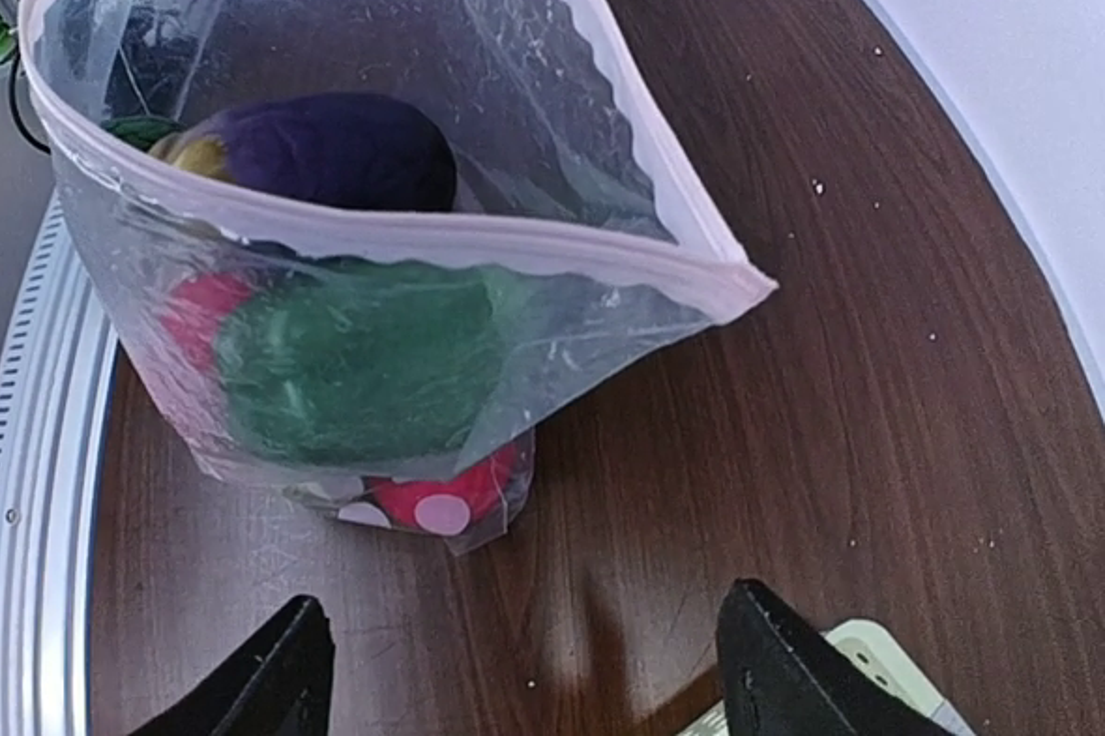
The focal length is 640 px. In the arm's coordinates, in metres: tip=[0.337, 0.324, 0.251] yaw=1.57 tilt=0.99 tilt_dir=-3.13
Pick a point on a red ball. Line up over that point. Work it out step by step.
Red ball: pixel (433, 506)
Where the gripper would land: (538, 642)
Error right in the picture ≈ -0.046 m
Error up in the picture ≈ 0.062 m
Picture right, in the arm's axes = (cos(yaw), sin(yaw)) = (cos(1.57), sin(1.57)) = (0.001, 1.000)
Picture up, in the arm's axes = (-sin(yaw), cos(yaw)) = (-1.000, 0.001)
Move = error right × picture right + error up × picture up = -0.046 × (0.001, 1.000) + 0.062 × (-1.000, 0.001) = (-0.062, -0.046) m
Goal = tip + move = (0.337, 0.324) + (-0.062, -0.046) = (0.275, 0.278) m
Length of the move = √((-0.062)² + (-0.046)²) = 0.077 m
Already lined up (within 0.02 m)? 0.077 ≥ 0.02, so no
